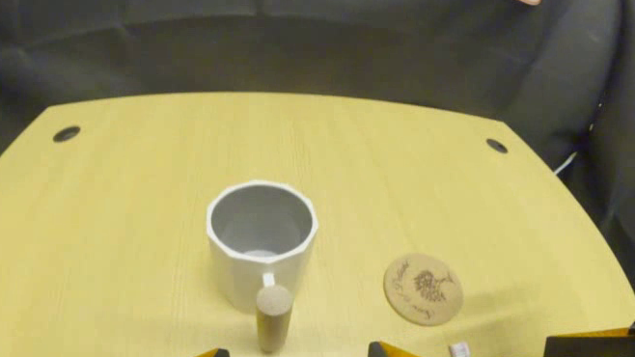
1. camera distance: pixel (113, 50) less than pixel (130, 326)?
1. No 2. Yes
1.
2. Which one's nearer, pixel (176, 343) or pixel (81, 133)?
1. pixel (81, 133) 2. pixel (176, 343)
2.
3. Camera-to-pixel (530, 134) range?
1. 1482mm 2. 3242mm 3. 677mm
3.
